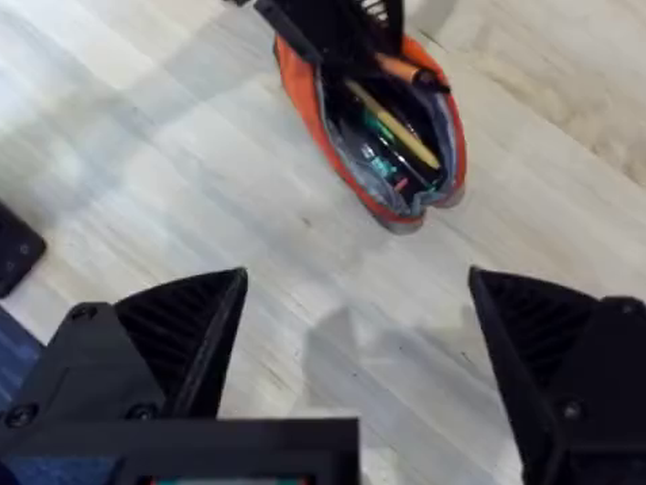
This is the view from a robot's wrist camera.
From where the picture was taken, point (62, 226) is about 48.5 cm away.
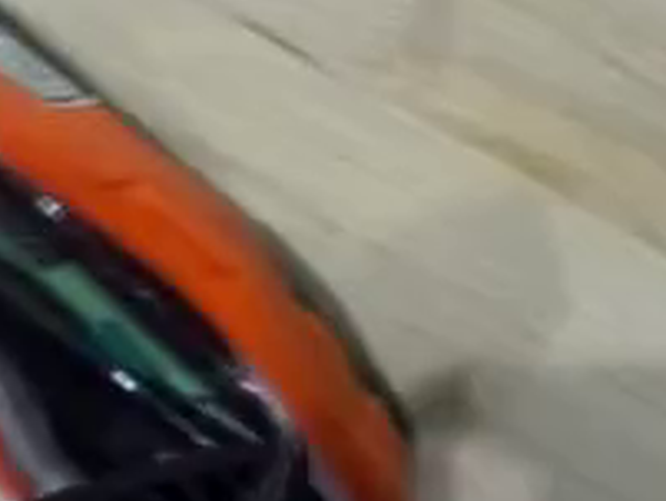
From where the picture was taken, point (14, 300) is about 34.2 cm away.
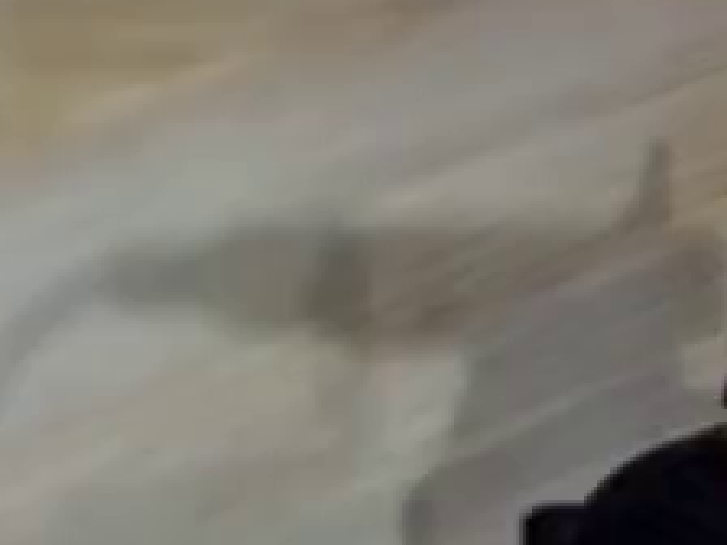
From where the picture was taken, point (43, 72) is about 34.7 cm away.
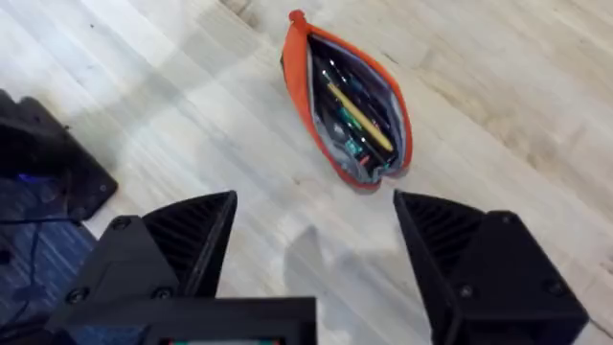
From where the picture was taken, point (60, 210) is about 47.1 cm away.
